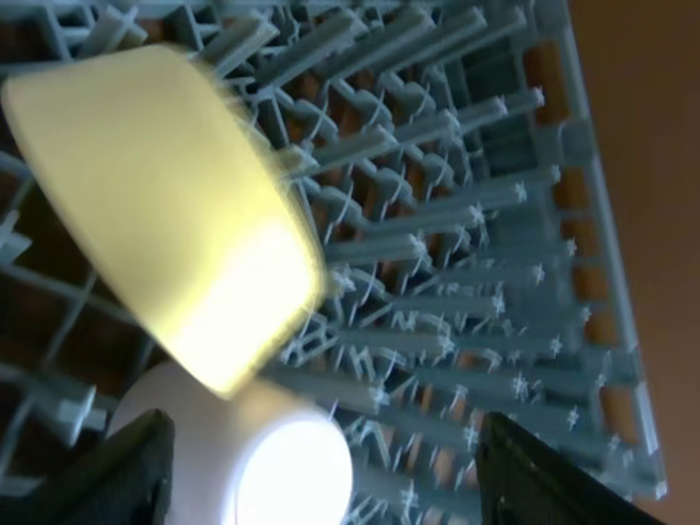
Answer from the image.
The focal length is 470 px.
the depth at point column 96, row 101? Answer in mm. 122 mm.
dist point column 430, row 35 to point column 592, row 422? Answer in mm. 355 mm.
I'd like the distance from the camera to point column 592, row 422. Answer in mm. 433 mm.
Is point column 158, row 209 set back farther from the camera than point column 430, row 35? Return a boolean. False
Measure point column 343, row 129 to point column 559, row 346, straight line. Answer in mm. 267 mm.
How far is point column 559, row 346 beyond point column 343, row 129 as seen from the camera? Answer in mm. 107 mm.
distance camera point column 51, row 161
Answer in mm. 110 mm.
